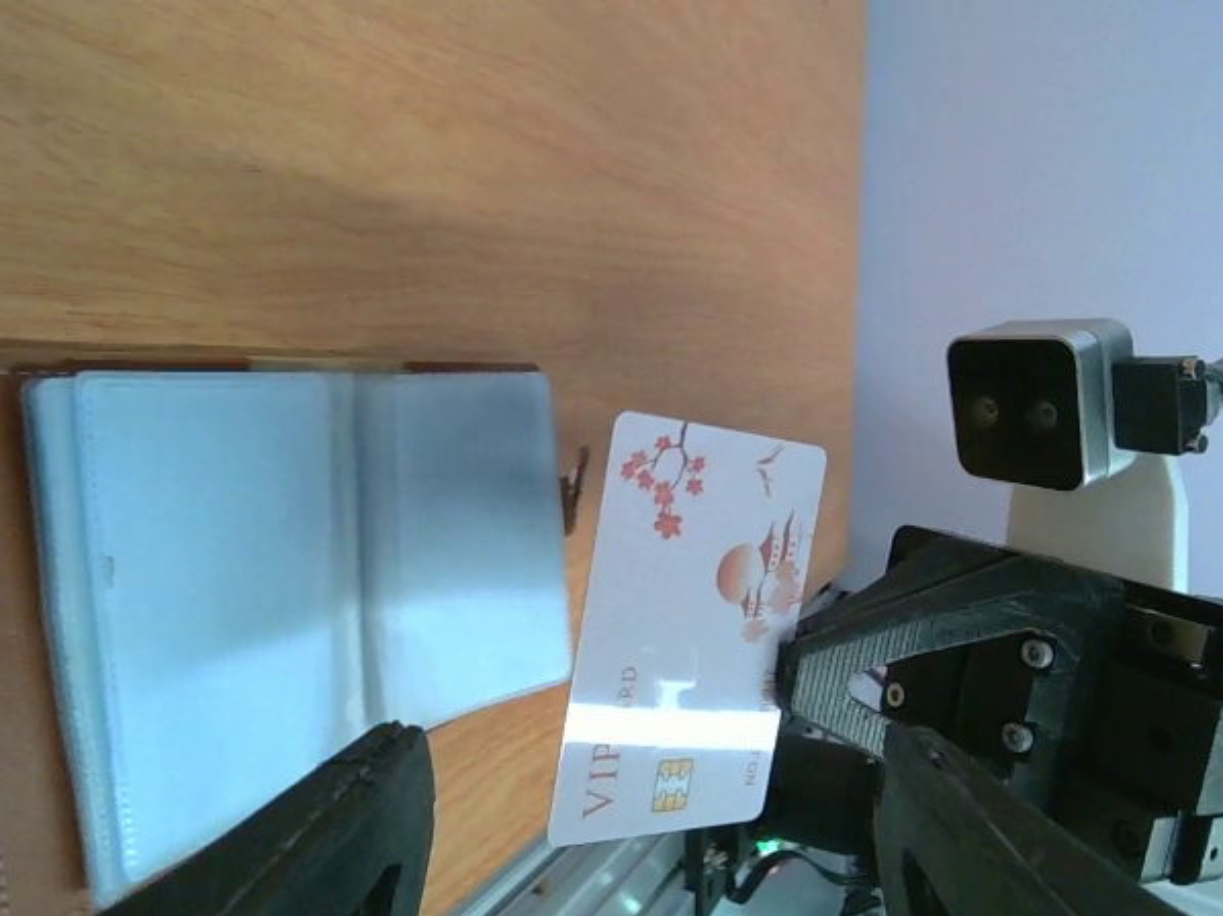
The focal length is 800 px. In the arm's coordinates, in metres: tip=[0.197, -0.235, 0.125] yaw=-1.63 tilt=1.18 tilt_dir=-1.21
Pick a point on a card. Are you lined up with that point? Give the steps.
Card: pixel (706, 506)
Spot straight below the gripper: (103, 654)
Gap right in the picture ≈ 0.065 m
Gap up in the picture ≈ 0.026 m
Picture right, in the arm's axes = (cos(yaw), sin(yaw)) = (cos(-1.63), sin(-1.63)) = (-0.059, -0.998)
Picture up, in the arm's axes = (-sin(yaw), cos(yaw)) = (0.998, -0.059)
Move = gap right · picture right + gap up · picture up = 0.065 · (-0.059, -0.998) + 0.026 · (0.998, -0.059) = (0.022, -0.066) m
Goal = tip + move = (0.197, -0.235) + (0.022, -0.066) = (0.219, -0.301) m
Length of the move = √(0.022² + (-0.066)²) = 0.070 m
Lined up (within 0.02 m)? 0.070 ≥ 0.02, so no
